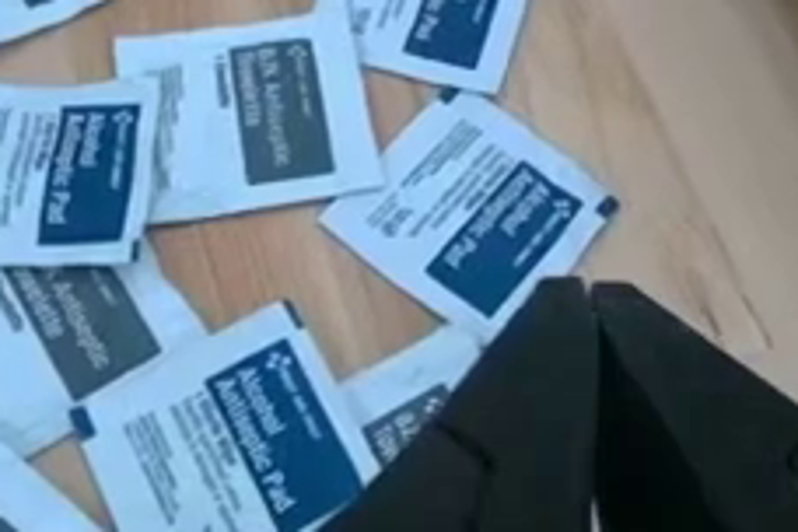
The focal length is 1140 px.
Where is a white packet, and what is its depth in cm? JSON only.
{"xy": [225, 446], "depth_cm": 22.8}
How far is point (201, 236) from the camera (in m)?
0.25
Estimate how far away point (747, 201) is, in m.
0.27
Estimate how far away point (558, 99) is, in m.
0.28
